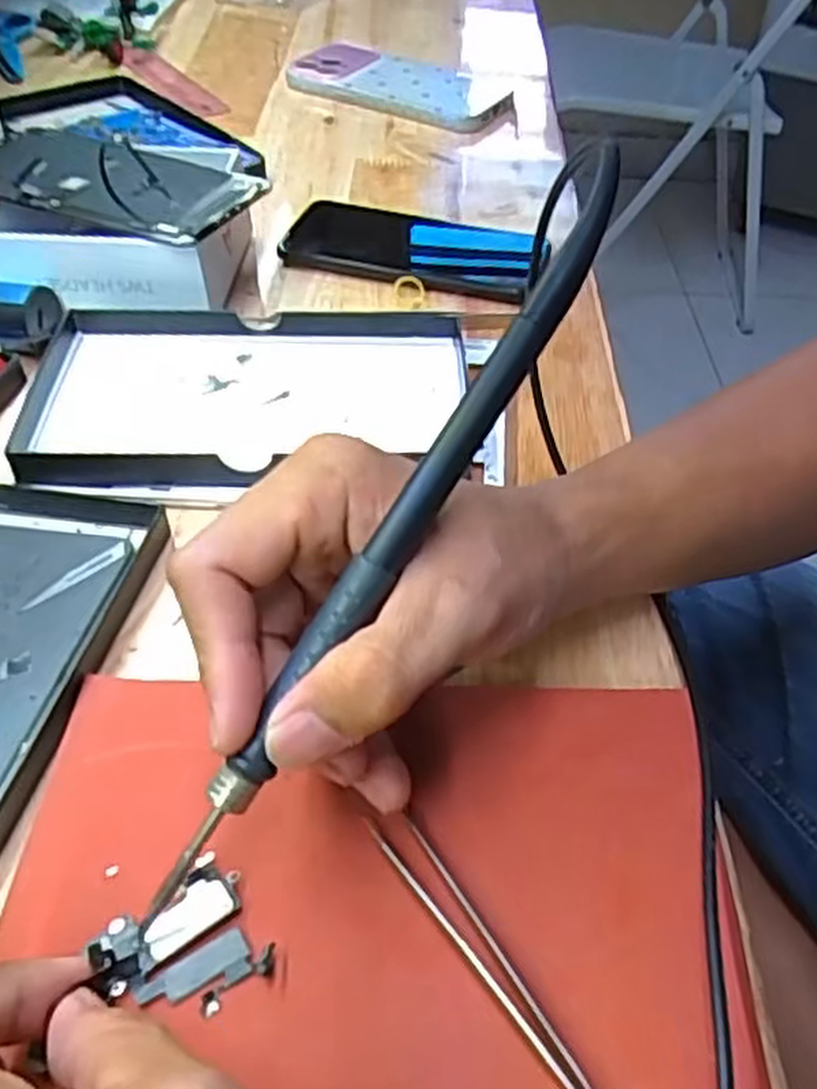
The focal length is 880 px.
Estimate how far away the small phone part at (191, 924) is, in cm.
22.4
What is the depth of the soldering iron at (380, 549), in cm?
22.6
